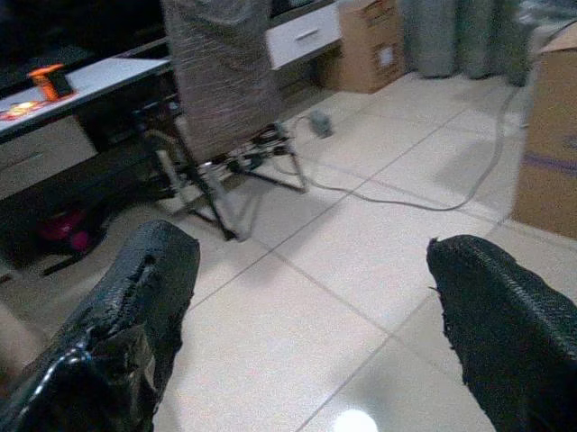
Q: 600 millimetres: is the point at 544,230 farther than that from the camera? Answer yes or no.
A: yes
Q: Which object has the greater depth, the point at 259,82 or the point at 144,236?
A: the point at 259,82
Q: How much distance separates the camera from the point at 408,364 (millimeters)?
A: ~900 millimetres
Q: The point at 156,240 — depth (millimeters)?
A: ~83 millimetres
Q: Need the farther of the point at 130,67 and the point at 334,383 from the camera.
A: the point at 130,67
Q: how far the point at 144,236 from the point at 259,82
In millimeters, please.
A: ~1229 millimetres
